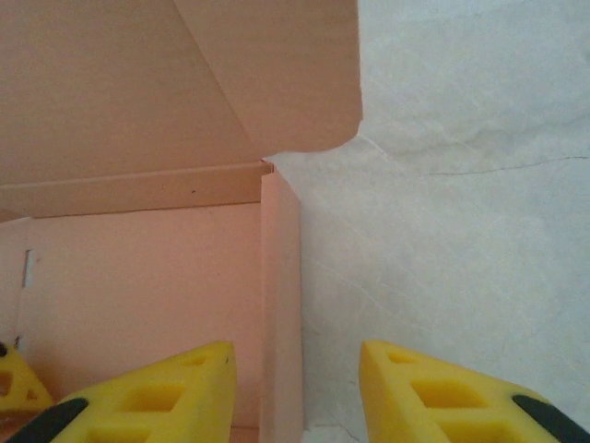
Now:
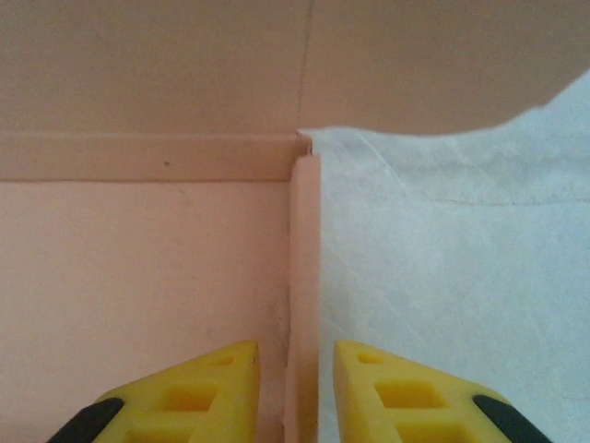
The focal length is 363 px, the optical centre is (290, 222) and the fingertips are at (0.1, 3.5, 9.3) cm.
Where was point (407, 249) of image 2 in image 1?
[410, 218]
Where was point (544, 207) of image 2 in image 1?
[533, 168]
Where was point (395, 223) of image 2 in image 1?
[396, 198]
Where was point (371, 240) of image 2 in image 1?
[378, 213]
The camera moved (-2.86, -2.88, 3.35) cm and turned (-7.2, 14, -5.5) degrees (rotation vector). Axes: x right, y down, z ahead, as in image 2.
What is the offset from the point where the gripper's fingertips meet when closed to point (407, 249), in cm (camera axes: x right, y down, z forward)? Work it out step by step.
Match in image 1: (410, 218)
Lens distortion: small
With the camera's turn undone = (410, 218) rotated by (7.2, -14, 5.5) degrees = (320, 180)
Shift in x = 320 - 407 = -87 px
Pixels from centre = 320 - 290 = 30 px
Depth = (focal length · move right - pixels from centre · move ahead) / shift = (363 · (-2.86) - 30 · 3.35) / (-87) = (-1038.18 - 100.5) / (-87) = -1138.68 / (-87) = 13.1 cm
Right of the camera = (x - centre x) · depth / focal length = (407 - 290) · 13.1 / 363 = 4.2 cm
Down from the camera = (y - centre y) · depth / focal length = (249 - 222) · 13.1 / 363 = 1.0 cm
Offset = (right, down, depth) - fingertips = (4.2, 1.0, 13.1) - (0.1, 3.5, 9.3) = (4.1, -2.5, 3.8) cm
Is that point where the fingertips would close? no
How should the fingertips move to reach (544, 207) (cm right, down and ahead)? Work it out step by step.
Match in image 1: (533, 168)
Lens distortion: small
With the camera's turn undone = (533, 168) rotated by (7.2, -14, 5.5) degrees = (430, 147)
Shift in x = 430 - 544 = -114 px
Pixels from centre = 430 - 290 = 140 px
Depth = (focal length · move right - pixels from centre · move ahead) / shift = (363 · (-2.86) - 140 · 3.35) / (-114) = (-1038.18 - 469) / (-114) = -1507.18 / (-114) = 13.2 cm
Right of the camera = (x - centre x) · depth / focal length = (544 - 290) · 13.2 / 363 = 9.2 cm
Down from the camera = (y - centre y) · depth / focal length = (207 - 222) · 13.2 / 363 = -0.5 cm
Offset = (right, down, depth) - fingertips = (9.2, -0.5, 13.2) - (0.1, 3.5, 9.3) = (9.1, -4.0, 3.9) cm
Is that point where the fingertips would close? no
